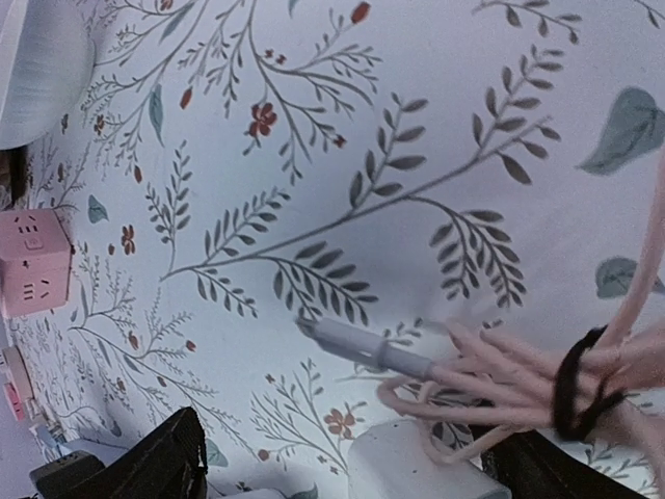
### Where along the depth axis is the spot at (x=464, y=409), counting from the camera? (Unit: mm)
Roughly 96 millimetres.

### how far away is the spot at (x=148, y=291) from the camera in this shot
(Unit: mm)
It's roughly 165 millimetres from the lens.

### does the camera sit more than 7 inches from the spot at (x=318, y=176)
No.

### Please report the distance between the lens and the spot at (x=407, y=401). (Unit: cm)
The depth is 10.6 centimetres.

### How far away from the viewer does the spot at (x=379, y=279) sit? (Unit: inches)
About 4.2 inches from the camera.

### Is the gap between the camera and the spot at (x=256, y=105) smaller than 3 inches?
No.

